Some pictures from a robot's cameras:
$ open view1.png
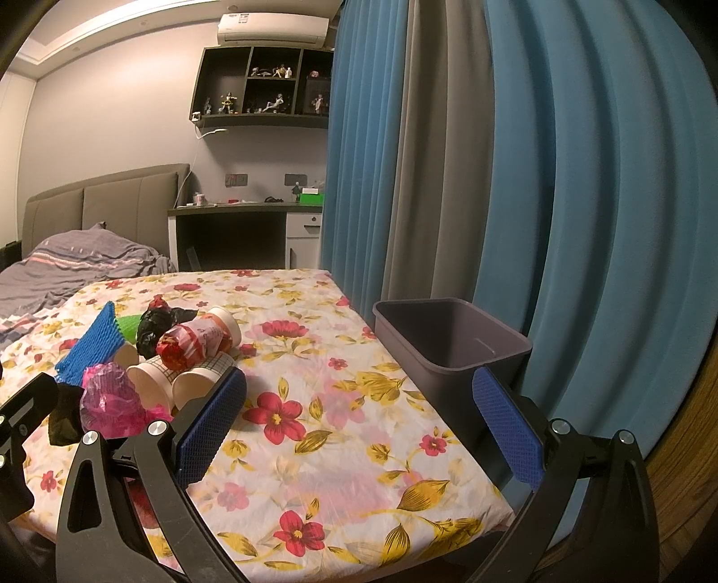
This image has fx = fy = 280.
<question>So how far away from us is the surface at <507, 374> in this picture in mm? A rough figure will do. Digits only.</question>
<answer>398</answer>
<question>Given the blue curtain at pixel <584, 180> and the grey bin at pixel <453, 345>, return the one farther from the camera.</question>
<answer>grey bin</answer>
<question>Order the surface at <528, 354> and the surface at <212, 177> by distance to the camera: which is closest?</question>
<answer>surface at <528, 354></answer>
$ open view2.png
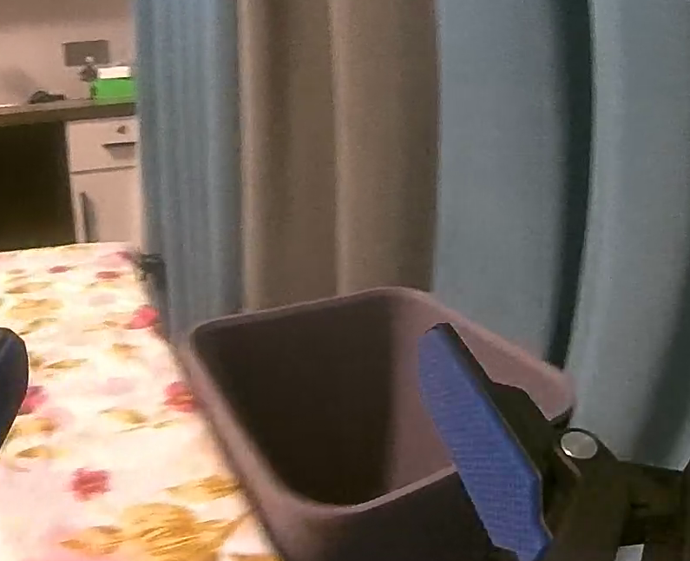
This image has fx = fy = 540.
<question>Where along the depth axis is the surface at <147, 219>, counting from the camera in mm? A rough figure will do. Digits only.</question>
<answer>1424</answer>
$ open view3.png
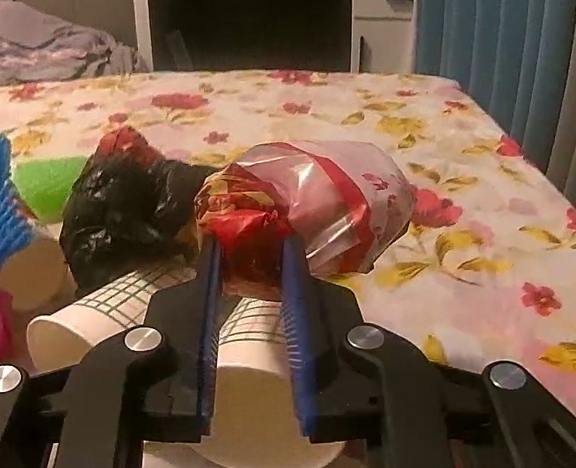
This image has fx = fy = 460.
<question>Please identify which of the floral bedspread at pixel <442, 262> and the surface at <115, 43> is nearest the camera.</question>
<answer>floral bedspread at pixel <442, 262></answer>
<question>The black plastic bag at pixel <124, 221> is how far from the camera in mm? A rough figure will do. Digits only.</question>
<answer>221</answer>
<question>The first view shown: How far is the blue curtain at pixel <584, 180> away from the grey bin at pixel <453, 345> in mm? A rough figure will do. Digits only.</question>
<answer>450</answer>
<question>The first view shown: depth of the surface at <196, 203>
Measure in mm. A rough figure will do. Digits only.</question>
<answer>1588</answer>
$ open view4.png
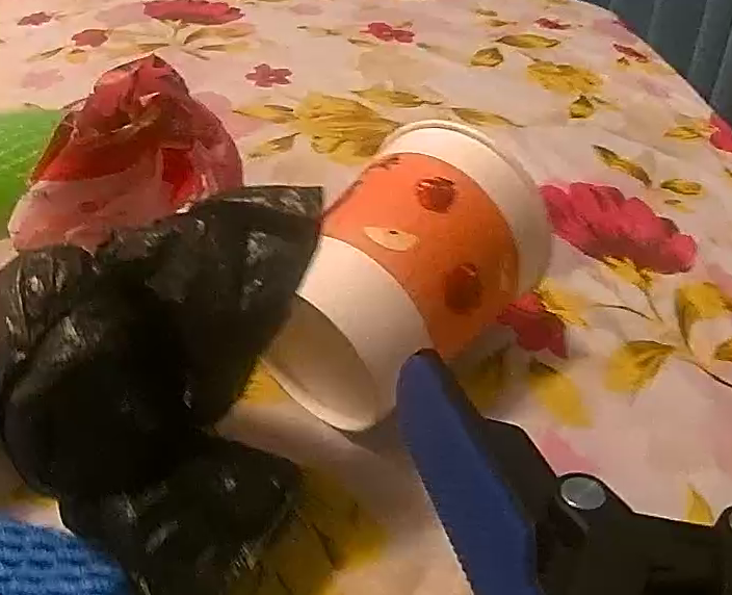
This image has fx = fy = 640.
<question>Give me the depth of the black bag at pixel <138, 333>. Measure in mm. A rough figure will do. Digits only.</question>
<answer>125</answer>
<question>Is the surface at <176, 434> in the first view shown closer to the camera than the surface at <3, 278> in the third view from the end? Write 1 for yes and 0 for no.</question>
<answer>1</answer>
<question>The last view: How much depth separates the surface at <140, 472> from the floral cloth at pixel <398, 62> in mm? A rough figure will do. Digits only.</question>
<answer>278</answer>
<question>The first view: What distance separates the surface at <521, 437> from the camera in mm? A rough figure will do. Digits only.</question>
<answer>66</answer>
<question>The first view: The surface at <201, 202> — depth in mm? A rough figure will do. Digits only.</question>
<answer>1457</answer>
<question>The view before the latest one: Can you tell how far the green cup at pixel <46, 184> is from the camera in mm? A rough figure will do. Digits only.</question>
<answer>333</answer>
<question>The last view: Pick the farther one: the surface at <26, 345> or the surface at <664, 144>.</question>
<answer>surface at <664, 144></answer>
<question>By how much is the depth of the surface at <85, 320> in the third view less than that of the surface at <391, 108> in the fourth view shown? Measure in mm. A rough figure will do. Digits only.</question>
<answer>182</answer>
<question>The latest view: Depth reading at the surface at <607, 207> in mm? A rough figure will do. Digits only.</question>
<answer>308</answer>
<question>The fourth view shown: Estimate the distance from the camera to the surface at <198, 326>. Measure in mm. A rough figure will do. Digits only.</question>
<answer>127</answer>
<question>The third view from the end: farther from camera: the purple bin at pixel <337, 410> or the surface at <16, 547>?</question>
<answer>purple bin at pixel <337, 410></answer>
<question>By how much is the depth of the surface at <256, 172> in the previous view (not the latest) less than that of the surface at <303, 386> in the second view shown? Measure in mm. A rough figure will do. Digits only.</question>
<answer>353</answer>
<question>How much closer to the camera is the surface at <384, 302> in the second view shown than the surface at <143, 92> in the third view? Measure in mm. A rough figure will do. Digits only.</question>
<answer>101</answer>
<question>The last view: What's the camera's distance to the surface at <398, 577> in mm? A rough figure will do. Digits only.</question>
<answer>163</answer>
